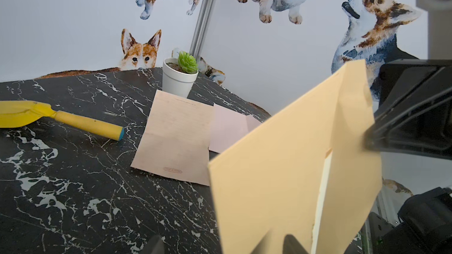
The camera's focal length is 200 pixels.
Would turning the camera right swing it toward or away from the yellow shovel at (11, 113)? Away from.
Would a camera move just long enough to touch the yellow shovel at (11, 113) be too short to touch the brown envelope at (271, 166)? No.
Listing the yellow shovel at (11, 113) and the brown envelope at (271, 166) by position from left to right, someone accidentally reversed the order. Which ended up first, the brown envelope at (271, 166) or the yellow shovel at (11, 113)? The brown envelope.
